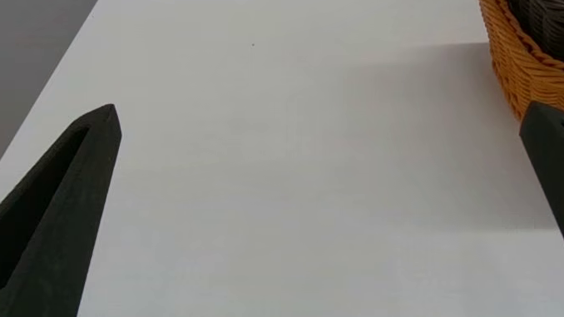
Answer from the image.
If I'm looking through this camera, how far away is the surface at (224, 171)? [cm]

40.5

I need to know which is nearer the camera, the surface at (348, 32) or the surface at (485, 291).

surface at (485, 291)

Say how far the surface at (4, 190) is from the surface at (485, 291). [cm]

34.2

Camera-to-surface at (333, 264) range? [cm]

33.7

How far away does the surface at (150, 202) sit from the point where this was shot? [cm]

38.6

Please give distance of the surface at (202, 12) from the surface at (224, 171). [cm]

25.9

